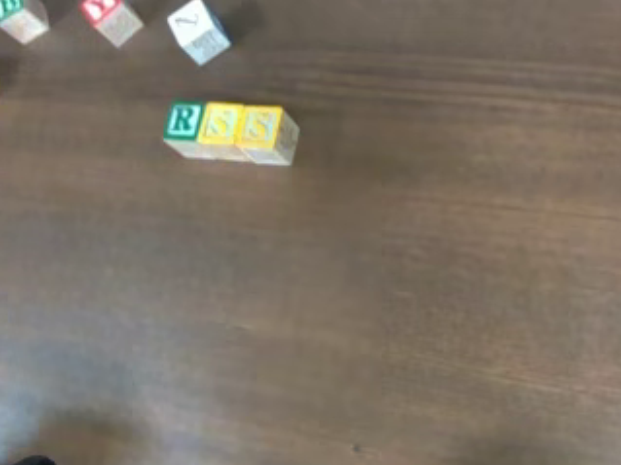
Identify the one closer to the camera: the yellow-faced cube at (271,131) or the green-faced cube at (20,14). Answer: Closer: the yellow-faced cube
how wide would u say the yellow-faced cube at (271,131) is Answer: Around 3.9 centimeters across.
